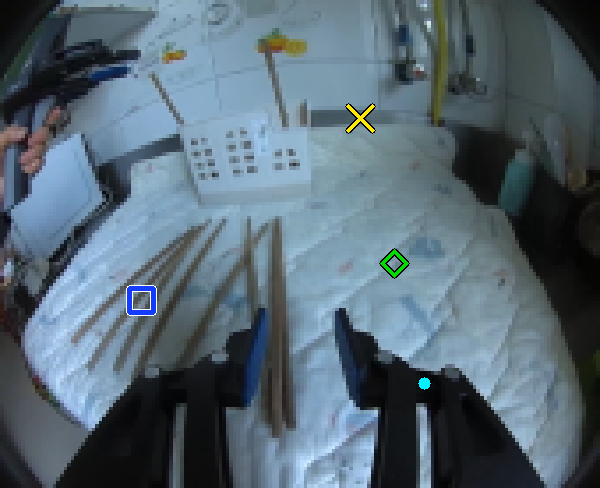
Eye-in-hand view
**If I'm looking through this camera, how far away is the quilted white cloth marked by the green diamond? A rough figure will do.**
9 inches

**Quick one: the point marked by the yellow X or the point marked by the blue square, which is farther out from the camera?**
the point marked by the yellow X

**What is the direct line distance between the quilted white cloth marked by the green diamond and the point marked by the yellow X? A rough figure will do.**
13 inches

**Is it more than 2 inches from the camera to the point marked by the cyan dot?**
yes

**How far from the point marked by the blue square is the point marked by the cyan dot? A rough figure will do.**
10 inches

